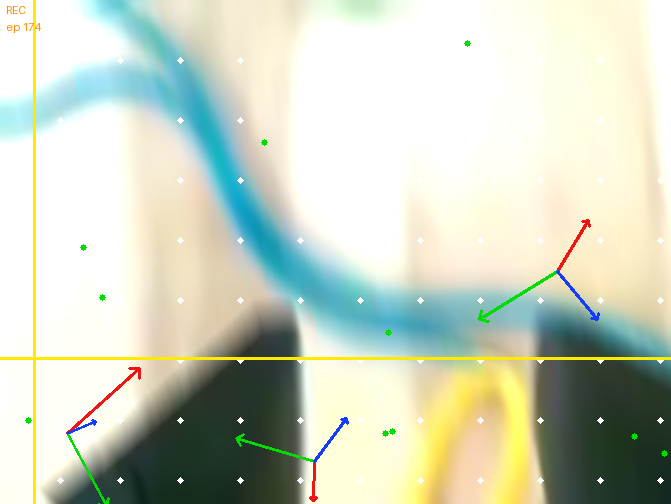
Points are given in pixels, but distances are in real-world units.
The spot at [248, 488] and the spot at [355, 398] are ten centimetres apart.
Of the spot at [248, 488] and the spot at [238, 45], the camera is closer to the spot at [248, 488].
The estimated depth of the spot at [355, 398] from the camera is seventeen centimetres.
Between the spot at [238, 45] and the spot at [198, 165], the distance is two centimetres.
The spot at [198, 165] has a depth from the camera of seventeen centimetres.
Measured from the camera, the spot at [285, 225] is seventeen centimetres away.
